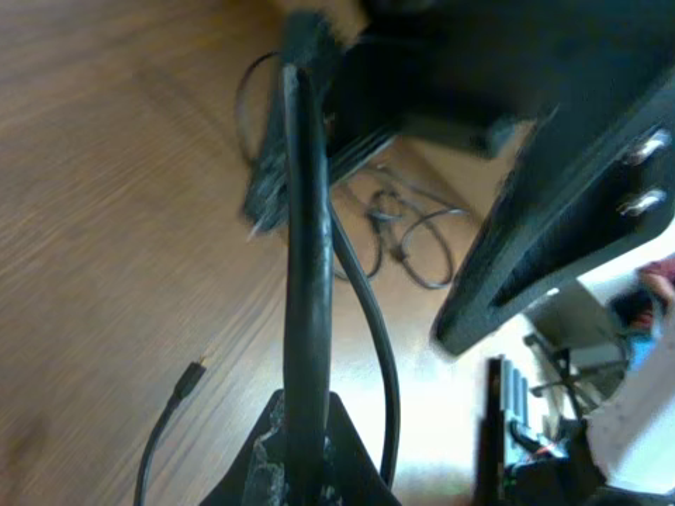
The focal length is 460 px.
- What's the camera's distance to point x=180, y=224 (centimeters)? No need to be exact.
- 42 cm
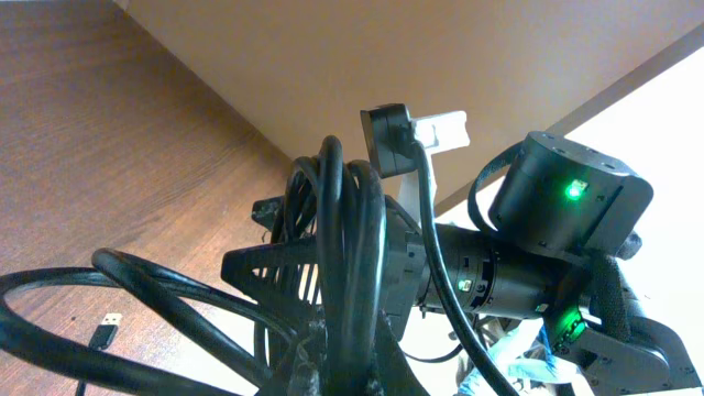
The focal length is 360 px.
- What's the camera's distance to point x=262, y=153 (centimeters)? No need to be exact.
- 81 cm
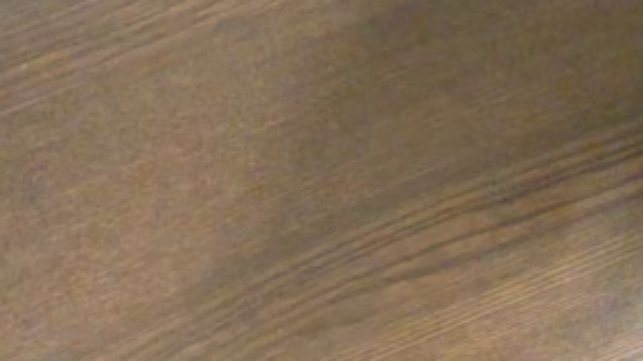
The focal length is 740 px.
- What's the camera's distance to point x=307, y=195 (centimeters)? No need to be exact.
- 37 cm
